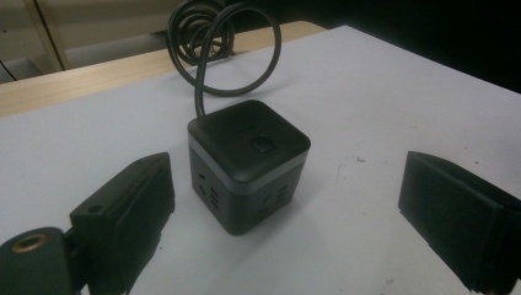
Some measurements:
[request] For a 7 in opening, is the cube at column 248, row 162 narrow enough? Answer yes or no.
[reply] Yes.
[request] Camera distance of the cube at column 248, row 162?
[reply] 14.5 cm.
